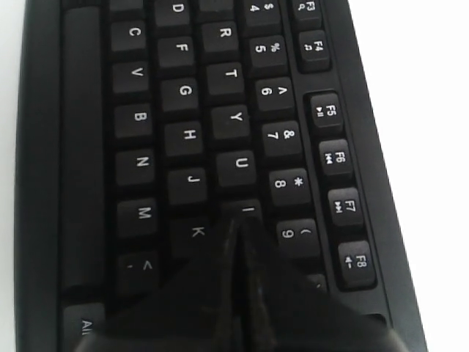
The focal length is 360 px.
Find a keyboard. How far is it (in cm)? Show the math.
Location: (173, 115)
Edge pixels: (16, 176), (386, 175)
Apparent span = sqrt((386 - 16)^2 + (176 - 175)^2) = 370 px
Actual span: about 14.1 cm
Depth = focal length * actual span / apparent span = 360 * 14.1 / 370 = 13.7 cm
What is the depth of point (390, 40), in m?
0.170
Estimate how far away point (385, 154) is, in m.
0.156
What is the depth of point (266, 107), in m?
0.141
